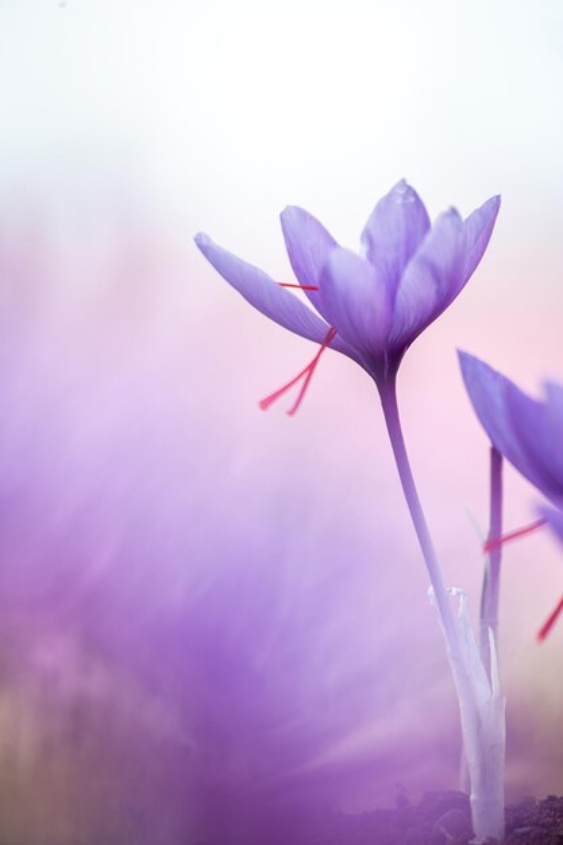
The z-distance from the camera to the crocus petal near (502,415) is 10.8 in.
